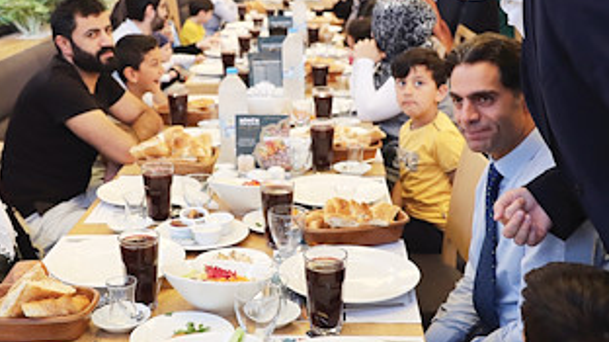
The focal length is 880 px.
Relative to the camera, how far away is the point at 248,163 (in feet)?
9.01

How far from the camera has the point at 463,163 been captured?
2842mm

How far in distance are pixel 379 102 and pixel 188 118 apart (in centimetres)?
83

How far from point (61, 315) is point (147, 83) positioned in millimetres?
2564

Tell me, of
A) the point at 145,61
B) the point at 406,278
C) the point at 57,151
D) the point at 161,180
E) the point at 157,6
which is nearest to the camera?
the point at 406,278

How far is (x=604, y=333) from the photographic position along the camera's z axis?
1.46 m

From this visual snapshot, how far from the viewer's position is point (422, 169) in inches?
133

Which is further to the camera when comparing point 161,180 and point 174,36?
point 174,36

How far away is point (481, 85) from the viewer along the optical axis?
7.51 feet

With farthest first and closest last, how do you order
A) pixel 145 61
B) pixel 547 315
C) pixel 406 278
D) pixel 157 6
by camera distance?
pixel 157 6, pixel 145 61, pixel 406 278, pixel 547 315

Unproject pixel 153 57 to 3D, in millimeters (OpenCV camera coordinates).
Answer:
(-714, -534, 4122)

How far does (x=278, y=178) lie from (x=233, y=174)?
27 centimetres

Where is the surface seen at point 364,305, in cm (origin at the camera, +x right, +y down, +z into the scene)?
(13, 29, 190)

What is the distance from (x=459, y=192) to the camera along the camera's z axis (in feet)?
9.23

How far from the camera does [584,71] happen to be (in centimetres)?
143

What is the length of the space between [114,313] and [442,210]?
1.79 metres

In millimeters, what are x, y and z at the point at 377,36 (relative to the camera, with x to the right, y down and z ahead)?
(325, -603, 3957)

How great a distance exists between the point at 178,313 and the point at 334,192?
3.40 ft

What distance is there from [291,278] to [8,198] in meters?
1.81

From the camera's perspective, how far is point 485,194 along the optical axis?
233 cm

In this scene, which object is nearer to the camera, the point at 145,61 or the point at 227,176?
the point at 227,176

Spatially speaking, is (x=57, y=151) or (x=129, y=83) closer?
(x=57, y=151)

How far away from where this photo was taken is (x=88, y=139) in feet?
11.0
